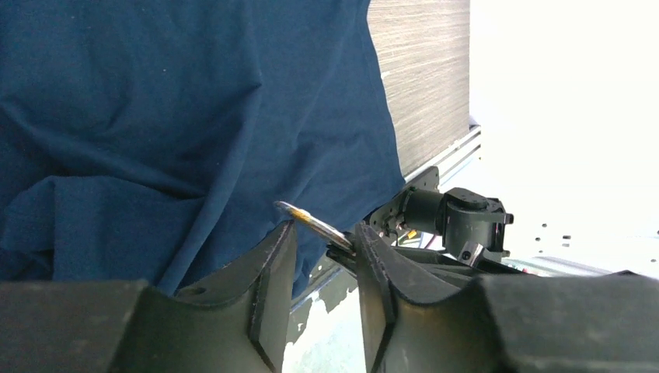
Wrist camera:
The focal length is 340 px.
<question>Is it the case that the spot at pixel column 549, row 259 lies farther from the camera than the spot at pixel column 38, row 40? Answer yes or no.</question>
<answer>yes</answer>
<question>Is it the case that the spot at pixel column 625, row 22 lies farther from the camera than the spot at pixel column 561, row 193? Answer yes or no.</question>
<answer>no</answer>
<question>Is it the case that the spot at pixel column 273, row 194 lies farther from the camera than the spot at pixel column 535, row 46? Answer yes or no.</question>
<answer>no</answer>
